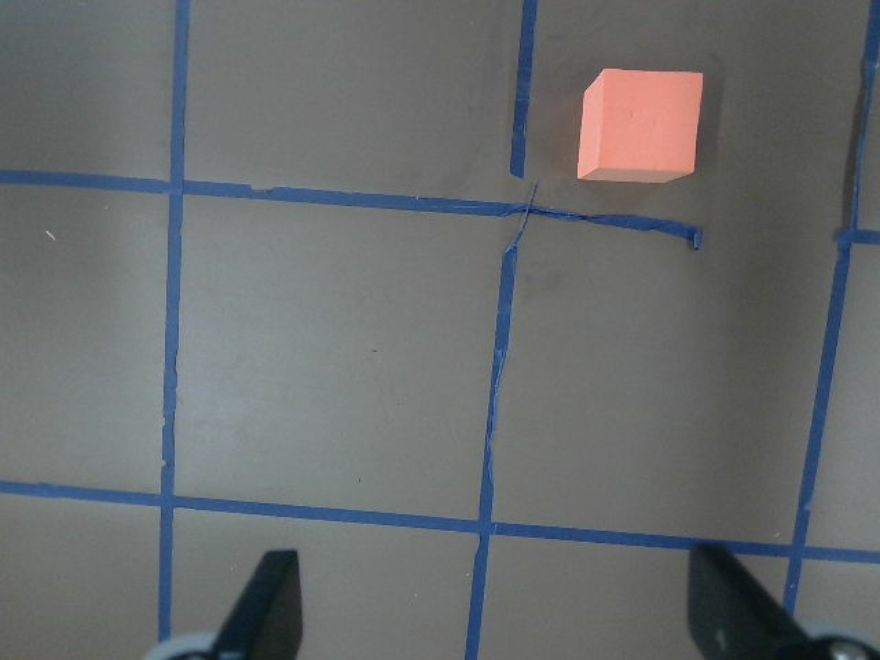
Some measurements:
How far is the orange block at (x=640, y=117) laterally from where the fingertips are? (in meters)
0.107 m right, roughly.

wrist cam: the orange block at (x=640, y=117) above or below the jaws' center line, how far
(in meters)
0.165 m up relative to the gripper axis.

How far back from the lens is the orange block at (x=640, y=117)? (in meters)
Somewhere near 0.392 m.

